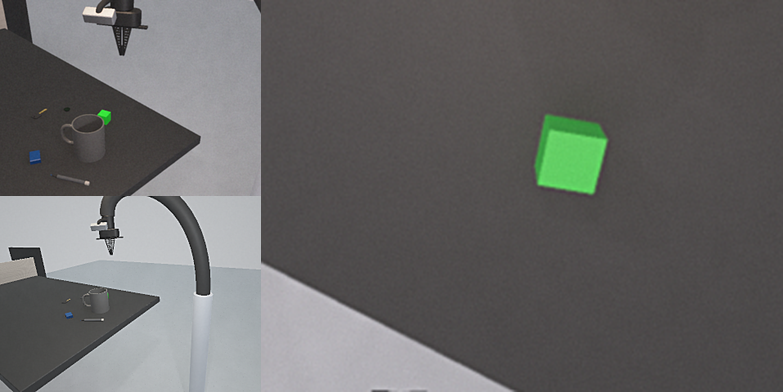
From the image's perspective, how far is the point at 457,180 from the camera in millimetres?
369

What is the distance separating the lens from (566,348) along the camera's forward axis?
1.352 ft

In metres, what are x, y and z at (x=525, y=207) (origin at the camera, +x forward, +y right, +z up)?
(0.376, 0.002, -0.007)

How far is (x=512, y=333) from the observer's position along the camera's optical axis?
40.7 cm

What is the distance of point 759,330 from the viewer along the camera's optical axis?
412mm

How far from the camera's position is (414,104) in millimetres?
352

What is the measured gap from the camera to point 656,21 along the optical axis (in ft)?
1.120

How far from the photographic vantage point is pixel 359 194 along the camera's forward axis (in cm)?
37.0

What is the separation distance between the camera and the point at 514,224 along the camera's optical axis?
0.380 metres

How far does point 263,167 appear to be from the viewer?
36.2 centimetres

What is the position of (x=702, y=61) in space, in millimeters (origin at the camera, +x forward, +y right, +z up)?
(350, 92, 68)
